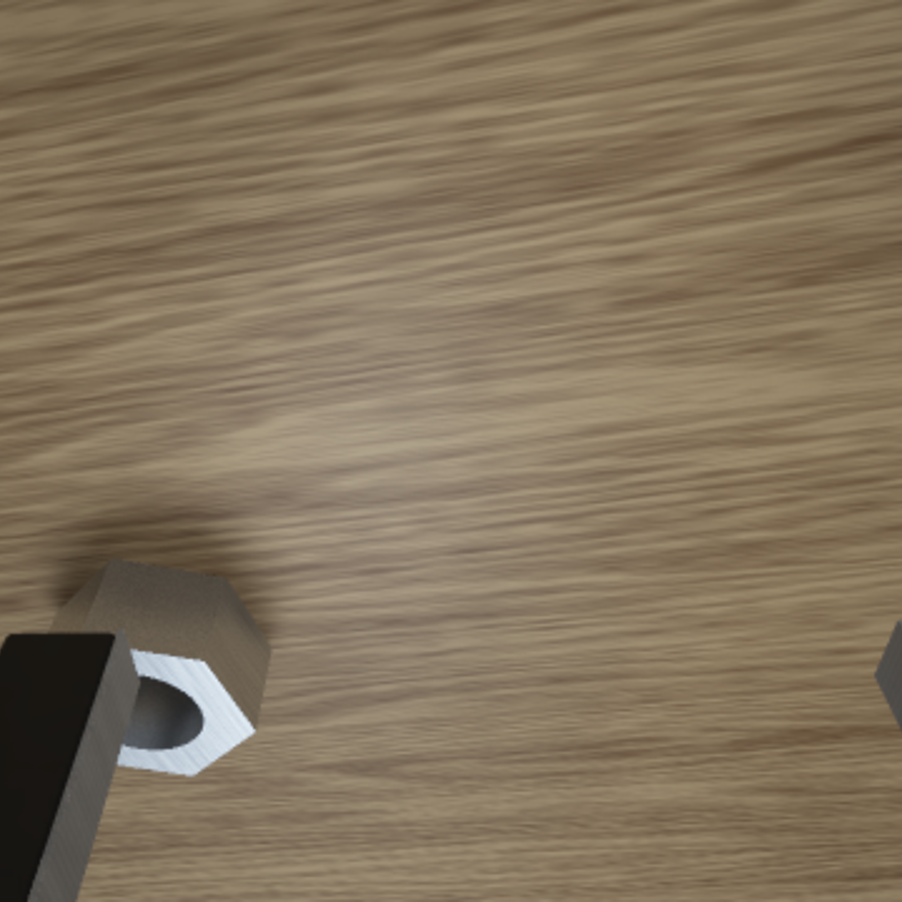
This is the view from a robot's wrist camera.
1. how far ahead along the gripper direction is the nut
3.5 cm
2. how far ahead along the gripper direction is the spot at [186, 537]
5.3 cm
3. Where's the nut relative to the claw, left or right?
left
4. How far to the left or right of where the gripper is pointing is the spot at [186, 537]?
left by 5.4 cm
